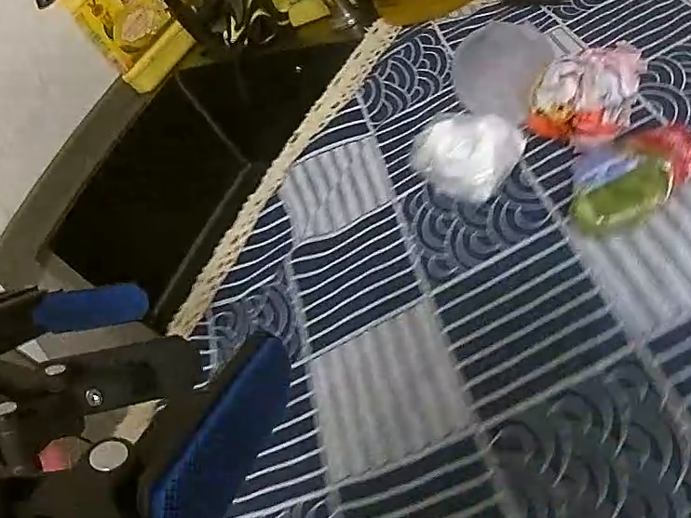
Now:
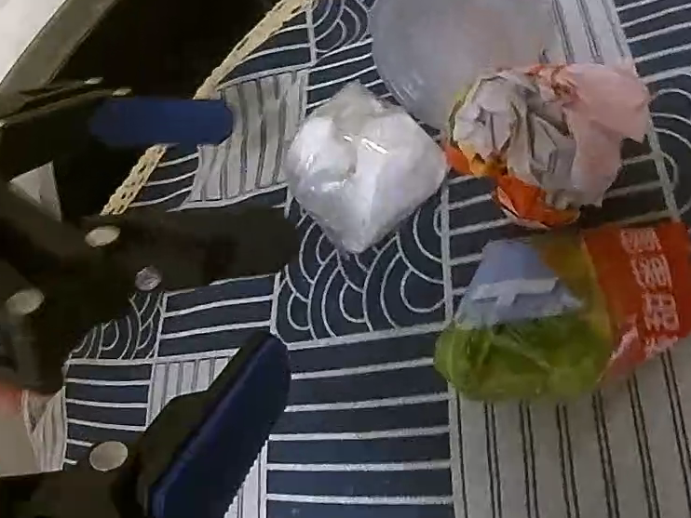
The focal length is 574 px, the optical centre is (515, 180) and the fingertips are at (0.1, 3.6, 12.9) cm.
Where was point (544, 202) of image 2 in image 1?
[607, 116]
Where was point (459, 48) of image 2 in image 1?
[512, 71]
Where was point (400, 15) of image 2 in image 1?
[472, 56]
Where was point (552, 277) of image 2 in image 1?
[623, 154]
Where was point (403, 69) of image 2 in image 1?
[480, 91]
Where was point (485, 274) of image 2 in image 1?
[584, 168]
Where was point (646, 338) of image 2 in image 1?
[685, 164]
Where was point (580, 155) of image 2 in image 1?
[622, 80]
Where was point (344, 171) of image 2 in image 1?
[468, 152]
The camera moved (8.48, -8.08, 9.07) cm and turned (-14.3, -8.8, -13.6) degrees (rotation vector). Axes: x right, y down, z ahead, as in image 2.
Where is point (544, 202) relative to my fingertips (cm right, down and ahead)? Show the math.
Match in image 1: (607, 116)
Lens distortion: small
Without the rotation = (607, 116) rotated by (14.3, 8.8, 13.6) degrees = (740, -3)
Parallax in y = -3 − 202 = -205 px
Pixels from centre = -3 − 180 = -183 px
Depth = (focal length × move down − pixels from centre × move ahead) ÷ parallax = (574 × (-8.08) − (-183) × 9.07) ÷ (-205) = (-4637.92 − (-1659.81)) ÷ (-205) = -2978.11 ÷ (-205) = 14.5 cm
Right of the camera = (x − centre x) × depth ÷ focal length = (544 − 515) × 14.5 ÷ 574 = 0.7 cm
Down from the camera = (y − centre y) × depth ÷ focal length = (202 − 180) × 14.5 ÷ 574 = 0.6 cm
Offset = (right, down, depth) − fingertips = (0.7, 0.6, 14.5) − (0.1, 3.6, 12.9) = (0.6, -3.0, 1.6) cm
Between the fingers? no
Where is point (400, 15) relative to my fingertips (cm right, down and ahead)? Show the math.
Match in image 1: (472, 56)
Lens distortion: small
Without the rotation = (472, 56) rotated by (14.3, 8.8, 13.6) degrees = (612, -102)
Parallax in x = 612 − 400 = 212 px
Pixels from centre = 612 − 515 = 97 px
Depth = (focal length × move right − pixels from centre × move ahead) ÷ parallax = (574 × 8.48 − 97 × 9.07) ÷ 212 = (4867.52 − 879.79) ÷ 212 = 3987.73 ÷ 212 = 18.8 cm
Right of the camera ≈ -3.9 cm
Down from the camera ≈ -5.7 cm
Offset = (right, down, depth) − fingertips = (-3.9, -5.7, 18.8) − (0.1, 3.6, 12.9) = (-4.0, -9.3, 5.9) cm
Between the fingers? no
